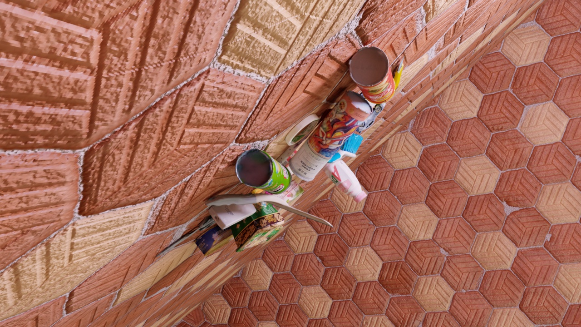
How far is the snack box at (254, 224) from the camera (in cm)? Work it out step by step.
Edges: (235, 251), (280, 213)
Physical size across the view ~ 15.1 cm
Size in pixels = sqrt((280 - 235)**2 + (251 - 213)**2) = 59 px
Focal length ~ 420 px
Distance = focal length * physical size / size in pixels = 420 * 15.1 / 59 = 107.5 cm
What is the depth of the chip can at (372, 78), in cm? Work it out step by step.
Edges: (363, 47), (381, 103)
Physical size across the view ~ 11.4 cm
Size in pixels = sqrt((381 - 363)**2 + (103 - 47)**2) = 59 px
Distance = focal length * physical size / size in pixels = 420 * 11.4 / 59 = 81.2 cm
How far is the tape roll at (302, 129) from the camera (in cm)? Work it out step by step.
Edges: (287, 144), (317, 116)
Physical size across the view ~ 8.7 cm
Size in pixels = sqrt((317 - 287)**2 + (144 - 116)**2) = 41 px
Distance = focal length * physical size / size in pixels = 420 * 8.7 / 41 = 89.1 cm
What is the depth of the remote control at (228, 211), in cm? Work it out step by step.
Edges: (208, 210), (255, 210)
Physical size across the view ~ 10.9 cm
Size in pixels = 255 - 208 = 47 px
Distance = focal length * physical size / size in pixels = 420 * 10.9 / 47 = 97.4 cm
